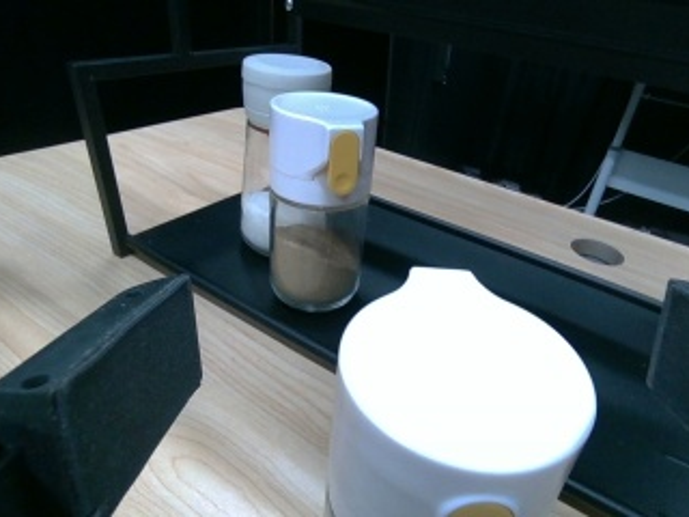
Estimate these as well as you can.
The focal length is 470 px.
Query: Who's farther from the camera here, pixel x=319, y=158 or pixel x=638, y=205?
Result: Pixel x=638, y=205.
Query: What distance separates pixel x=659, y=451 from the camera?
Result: 229 millimetres.
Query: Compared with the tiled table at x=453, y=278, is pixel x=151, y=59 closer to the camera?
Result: No tiled table in view.
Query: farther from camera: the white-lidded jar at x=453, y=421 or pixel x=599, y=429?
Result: Pixel x=599, y=429.
